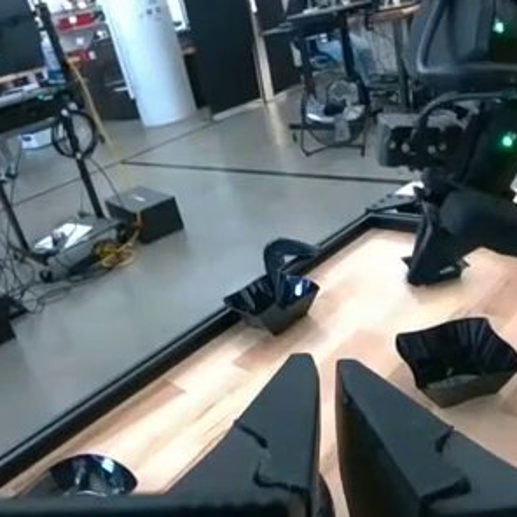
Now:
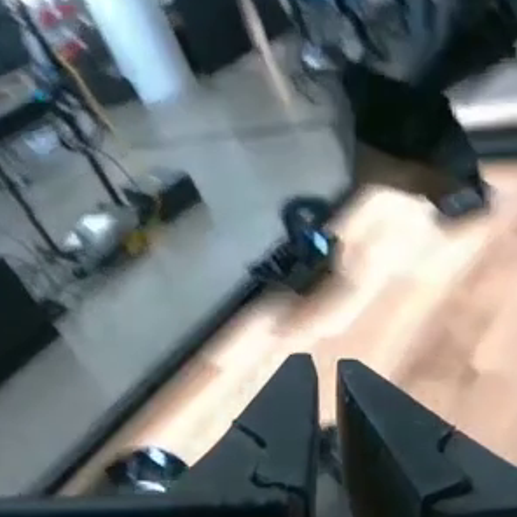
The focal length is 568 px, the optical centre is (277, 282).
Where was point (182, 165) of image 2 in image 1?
[170, 189]
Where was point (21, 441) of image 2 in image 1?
out of view
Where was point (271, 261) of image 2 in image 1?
[248, 296]
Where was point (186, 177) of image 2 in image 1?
[171, 202]
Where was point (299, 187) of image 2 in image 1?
[282, 231]
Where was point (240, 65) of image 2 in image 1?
[243, 105]
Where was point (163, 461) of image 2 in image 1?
[114, 472]
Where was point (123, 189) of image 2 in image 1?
[106, 202]
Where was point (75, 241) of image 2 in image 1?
[49, 245]
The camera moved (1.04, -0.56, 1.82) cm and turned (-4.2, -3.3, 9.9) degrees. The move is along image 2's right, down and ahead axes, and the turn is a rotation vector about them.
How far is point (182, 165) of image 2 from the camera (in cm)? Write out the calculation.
In image 1: (170, 189)
Lens distortion: small
Without the rotation = (170, 189) rotated by (4.2, 3.3, -9.9) degrees = (184, 164)
Shift in x = 184 - 182 = 2 px, too small to triangulate
Depth ~ 433.5 cm
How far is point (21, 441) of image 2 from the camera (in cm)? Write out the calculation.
In image 1: out of view, so can't triangulate
Depth ~ 219.2 cm
